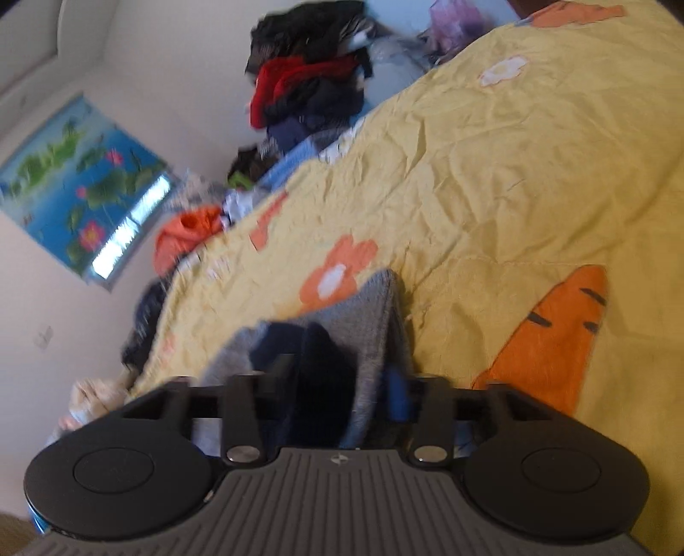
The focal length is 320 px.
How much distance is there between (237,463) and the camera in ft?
0.170

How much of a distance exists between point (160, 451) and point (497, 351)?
120 mm

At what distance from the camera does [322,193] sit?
397 millimetres

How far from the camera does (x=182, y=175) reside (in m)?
2.389

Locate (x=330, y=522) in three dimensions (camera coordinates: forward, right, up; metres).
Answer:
(0.040, -0.001, -0.037)

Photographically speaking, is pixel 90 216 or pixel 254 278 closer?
pixel 254 278

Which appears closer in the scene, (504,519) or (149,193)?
(504,519)

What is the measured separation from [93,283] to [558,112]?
8.191ft

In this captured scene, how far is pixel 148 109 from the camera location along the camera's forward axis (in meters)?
2.215

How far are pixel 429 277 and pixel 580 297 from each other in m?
0.089

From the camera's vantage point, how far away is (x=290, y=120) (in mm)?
1415

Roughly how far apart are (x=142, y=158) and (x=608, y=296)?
114.62 inches

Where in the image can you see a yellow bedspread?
(512, 171)

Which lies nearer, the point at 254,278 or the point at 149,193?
the point at 254,278

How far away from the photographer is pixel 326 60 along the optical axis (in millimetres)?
1330

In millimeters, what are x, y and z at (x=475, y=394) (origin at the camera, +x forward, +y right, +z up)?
(81, 39, -31)

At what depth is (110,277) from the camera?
1877 millimetres

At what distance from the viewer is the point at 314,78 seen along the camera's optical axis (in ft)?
4.318
